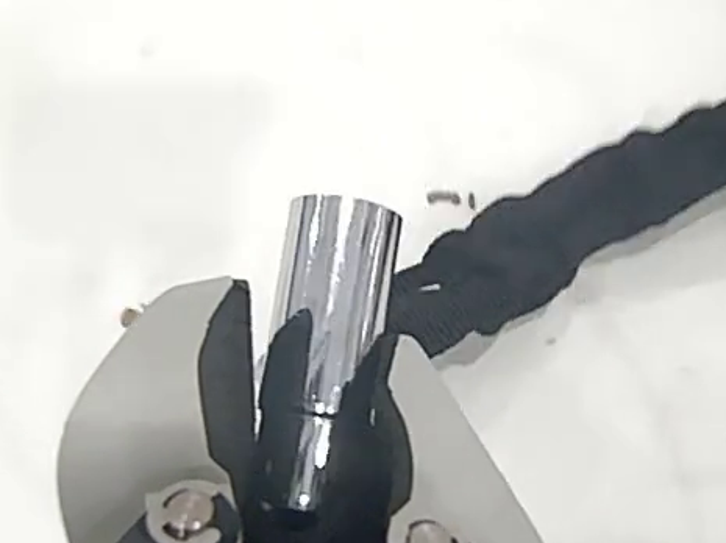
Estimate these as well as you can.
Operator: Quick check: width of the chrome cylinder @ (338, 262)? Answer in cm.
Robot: Best guess: 1.5 cm.
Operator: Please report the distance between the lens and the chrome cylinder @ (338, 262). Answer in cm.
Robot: It's roughly 12.3 cm from the lens.
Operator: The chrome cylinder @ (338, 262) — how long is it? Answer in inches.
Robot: Around 2.1 in long.
